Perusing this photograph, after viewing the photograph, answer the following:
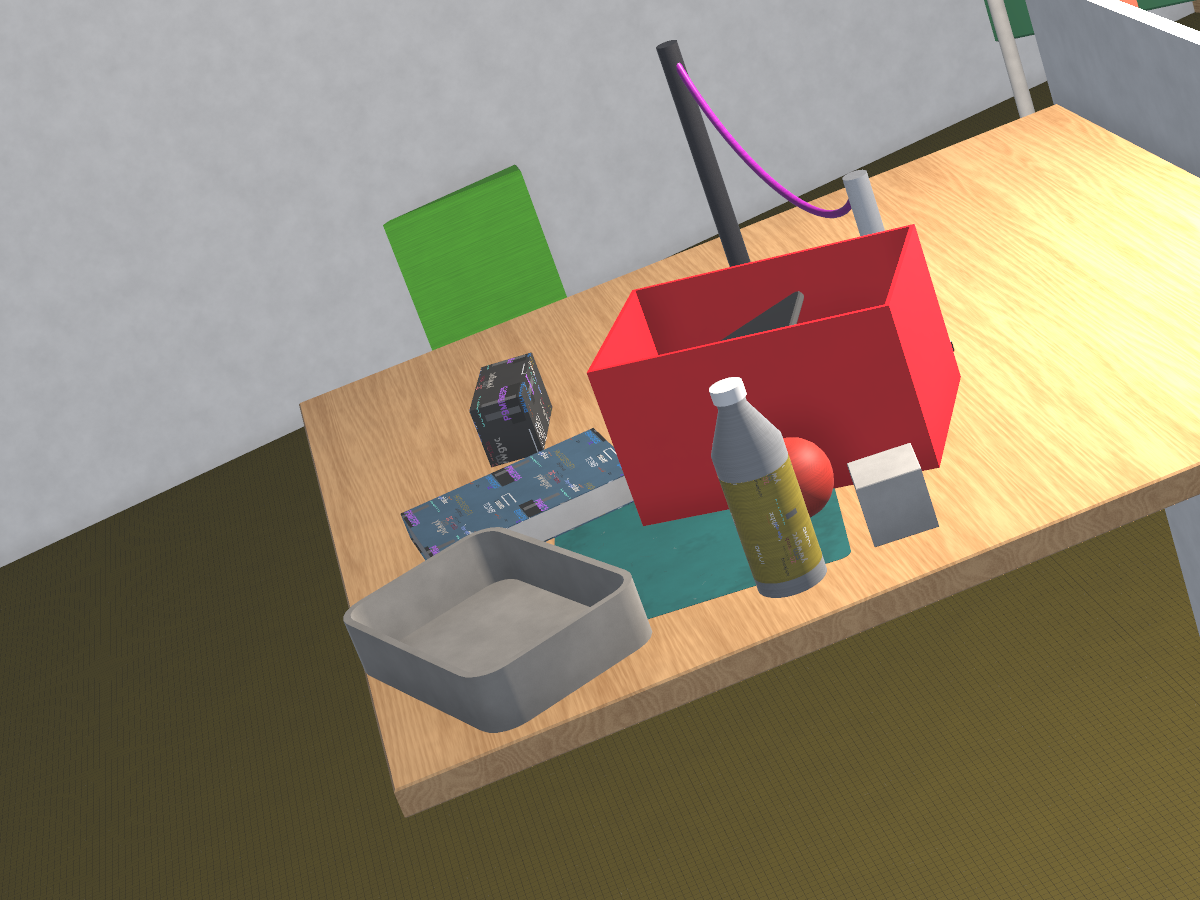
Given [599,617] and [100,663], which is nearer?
[599,617]

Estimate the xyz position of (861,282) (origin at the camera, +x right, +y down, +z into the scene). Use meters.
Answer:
(0.260, -0.167, 2.394)

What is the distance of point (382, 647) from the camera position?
7.174 ft

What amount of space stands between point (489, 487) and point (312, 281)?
307.7 cm

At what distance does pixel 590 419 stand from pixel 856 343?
0.51 metres

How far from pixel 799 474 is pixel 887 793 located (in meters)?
1.27

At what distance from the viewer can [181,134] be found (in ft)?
17.37

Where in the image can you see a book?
(527, 496)

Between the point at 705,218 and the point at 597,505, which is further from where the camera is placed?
the point at 705,218

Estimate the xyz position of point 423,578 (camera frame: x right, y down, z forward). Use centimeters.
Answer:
(-16.9, 12.3, 230.0)

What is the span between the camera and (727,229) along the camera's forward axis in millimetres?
2683

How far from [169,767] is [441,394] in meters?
1.55

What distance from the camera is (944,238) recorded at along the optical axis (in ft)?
9.16

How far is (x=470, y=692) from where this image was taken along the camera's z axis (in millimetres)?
2062

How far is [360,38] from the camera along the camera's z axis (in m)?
5.38

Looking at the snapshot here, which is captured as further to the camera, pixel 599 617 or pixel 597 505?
pixel 597 505

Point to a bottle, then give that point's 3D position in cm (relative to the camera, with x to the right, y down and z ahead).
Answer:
(763, 496), at (14.1, 4.0, 207.8)

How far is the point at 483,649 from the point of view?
2218 millimetres

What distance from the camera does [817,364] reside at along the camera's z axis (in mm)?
2229
